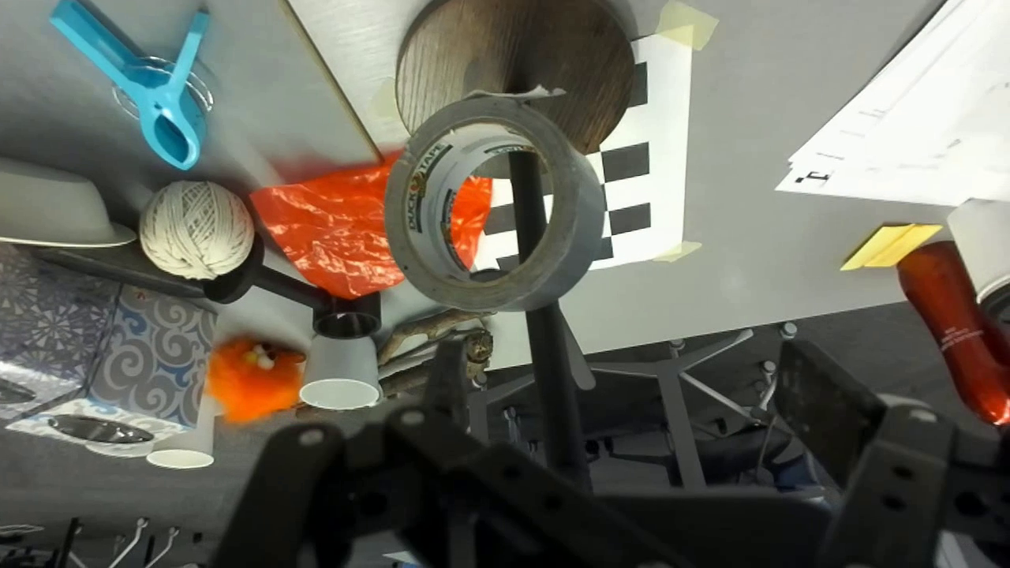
How wide does the hand have to open to take the gray tape roll at pixel (485, 127)?
(A) 22 centimeters
(B) 11 centimeters
(B)
the depth at the red bottle at pixel (934, 278)?
(A) 132 centimeters
(B) 30 centimeters
(C) 63 centimeters
(C)
